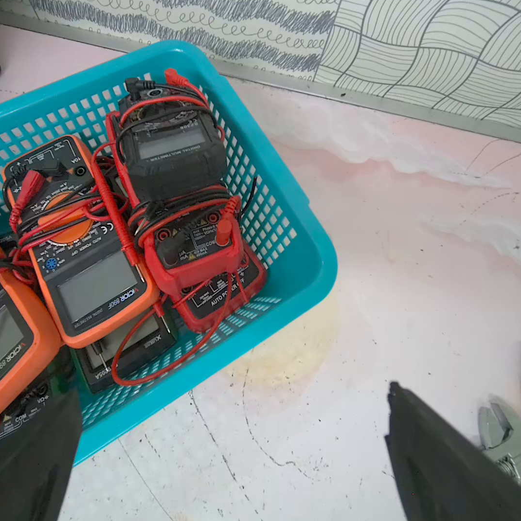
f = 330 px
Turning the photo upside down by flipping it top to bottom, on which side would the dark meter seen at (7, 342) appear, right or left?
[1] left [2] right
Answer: [1] left
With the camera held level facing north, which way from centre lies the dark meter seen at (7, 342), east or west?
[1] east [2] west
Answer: [2] west
